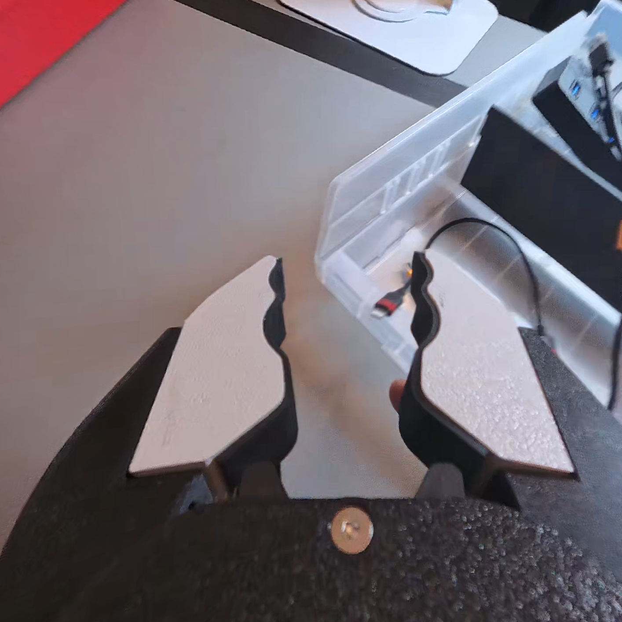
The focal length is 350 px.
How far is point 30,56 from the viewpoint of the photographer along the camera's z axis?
0.314 m

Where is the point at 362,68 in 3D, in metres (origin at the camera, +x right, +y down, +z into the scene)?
(0.054, -0.249, 0.337)

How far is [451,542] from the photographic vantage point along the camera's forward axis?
1.93 inches

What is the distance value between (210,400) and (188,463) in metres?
0.013

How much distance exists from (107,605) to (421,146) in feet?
0.691

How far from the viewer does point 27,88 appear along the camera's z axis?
326 millimetres

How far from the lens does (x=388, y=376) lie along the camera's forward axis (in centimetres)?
23.3

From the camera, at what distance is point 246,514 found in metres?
0.055

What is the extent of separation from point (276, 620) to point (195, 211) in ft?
0.898

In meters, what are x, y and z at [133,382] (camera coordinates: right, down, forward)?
(-0.037, 0.014, 0.083)

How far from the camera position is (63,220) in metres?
0.279

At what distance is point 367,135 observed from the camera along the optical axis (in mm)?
306

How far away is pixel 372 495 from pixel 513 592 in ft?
0.595

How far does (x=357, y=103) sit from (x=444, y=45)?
13.6cm

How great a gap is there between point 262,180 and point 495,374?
0.259 meters

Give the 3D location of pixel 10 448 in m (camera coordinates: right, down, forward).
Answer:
(-0.165, 0.074, 0.228)

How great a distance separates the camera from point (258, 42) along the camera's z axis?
0.349m

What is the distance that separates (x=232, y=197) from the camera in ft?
0.933
